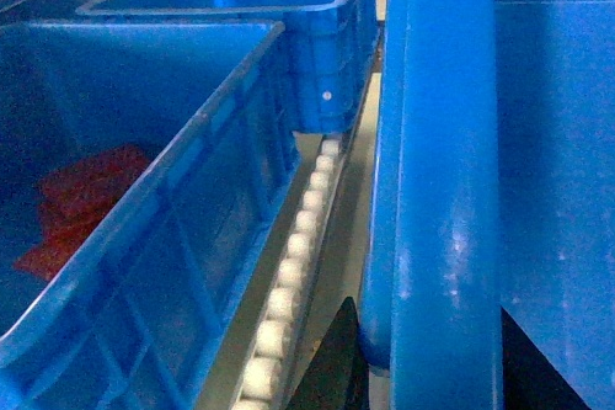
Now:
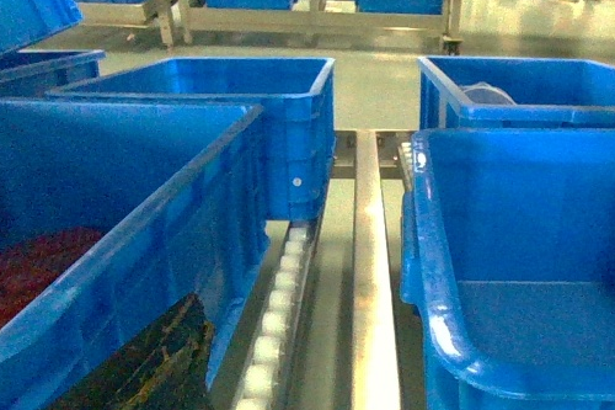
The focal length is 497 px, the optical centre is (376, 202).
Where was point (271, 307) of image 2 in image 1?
[297, 228]
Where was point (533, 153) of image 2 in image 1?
hidden
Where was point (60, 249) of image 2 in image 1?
[110, 167]
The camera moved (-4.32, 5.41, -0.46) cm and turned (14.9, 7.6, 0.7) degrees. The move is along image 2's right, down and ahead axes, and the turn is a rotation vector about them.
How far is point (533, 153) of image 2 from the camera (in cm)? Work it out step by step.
In image 1: hidden, so can't triangulate
Estimated depth ≈ 45.6 cm
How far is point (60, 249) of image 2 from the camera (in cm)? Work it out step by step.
In image 1: (110, 167)
Lens distortion: small
Corrected for the turn = (110, 167) rotated by (-14.9, -7.6, -0.7) degrees = (13, 304)
Shift in y = 304 - 249 = 55 px
Pixels from centre = 304 - 202 = 102 px
Depth = (focal length × move down - pixels from centre × move ahead) / shift = (497 × 5.41 - 102 × (-0.46)) / 55 = (2688.77 - (-46.92)) / 55 = 2735.69 / 55 = 49.7 cm
